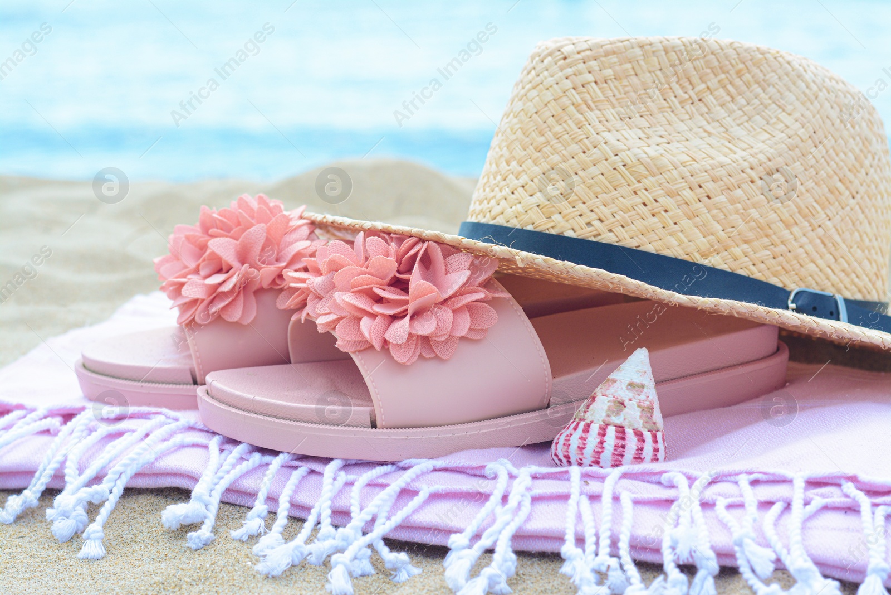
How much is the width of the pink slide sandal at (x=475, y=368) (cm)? Somewhere near 8.3 centimetres.
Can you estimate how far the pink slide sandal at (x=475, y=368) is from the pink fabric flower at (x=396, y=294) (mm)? Estimated: 46 millimetres.
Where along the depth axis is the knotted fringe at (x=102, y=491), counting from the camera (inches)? About 14.1 inches from the camera.
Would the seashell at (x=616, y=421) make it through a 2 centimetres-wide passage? No
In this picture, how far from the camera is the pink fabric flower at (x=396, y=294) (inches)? Roughly 14.5 inches.
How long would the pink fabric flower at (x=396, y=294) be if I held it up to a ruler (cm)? Probably 9.1 centimetres.
